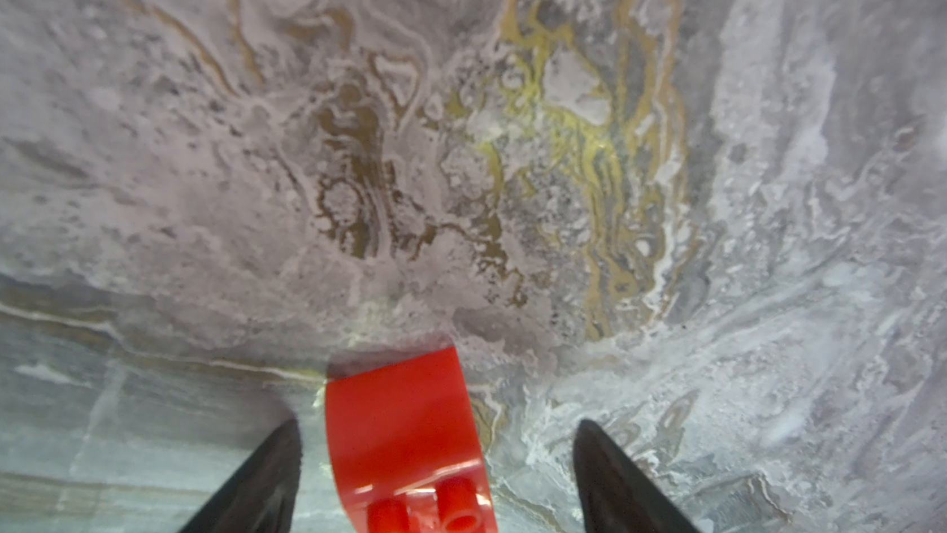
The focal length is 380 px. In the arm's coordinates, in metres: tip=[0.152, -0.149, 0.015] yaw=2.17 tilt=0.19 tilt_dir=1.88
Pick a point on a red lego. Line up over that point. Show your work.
Red lego: pixel (410, 474)
Spot straight below the gripper: (435, 444)
Error right in the image ≈ -0.007 m
Error up in the image ≈ 0.006 m (measured parallel to the ground, though from here the point appears below the landing spot)
Image right, in the arm's axes = (cos(yaw), sin(yaw)) = (cos(2.17), sin(2.17)) = (-0.564, 0.826)
Image up, in the arm's axes = (-sin(yaw), cos(yaw)) = (-0.826, -0.564)
Move = error right × image right + error up × image up = -0.007 × (-0.564, 0.826) + 0.006 × (-0.826, -0.564) = (-0.001, -0.009) m
Target = tip + move = (0.152, -0.149) + (-0.001, -0.009) = (0.151, -0.158) m
Distance to move = √((-0.001)² + (-0.009)²) = 0.009 m
Lined up to begin with (within 0.02 m)? 0.009 < 0.02, so yes
